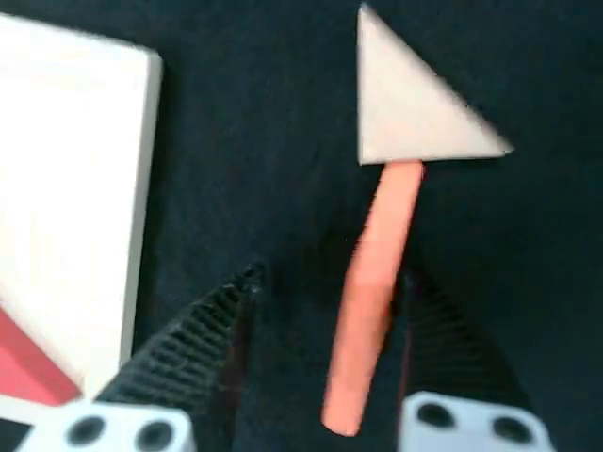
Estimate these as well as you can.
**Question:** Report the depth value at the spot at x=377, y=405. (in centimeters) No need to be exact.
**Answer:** 14 cm

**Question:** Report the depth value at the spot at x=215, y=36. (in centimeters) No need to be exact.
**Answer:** 10 cm

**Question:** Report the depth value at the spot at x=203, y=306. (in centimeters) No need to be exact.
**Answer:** 11 cm

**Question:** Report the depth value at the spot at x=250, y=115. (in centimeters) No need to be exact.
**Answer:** 11 cm

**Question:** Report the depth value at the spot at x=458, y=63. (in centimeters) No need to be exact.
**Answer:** 10 cm

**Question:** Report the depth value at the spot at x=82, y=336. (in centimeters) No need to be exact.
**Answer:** 13 cm

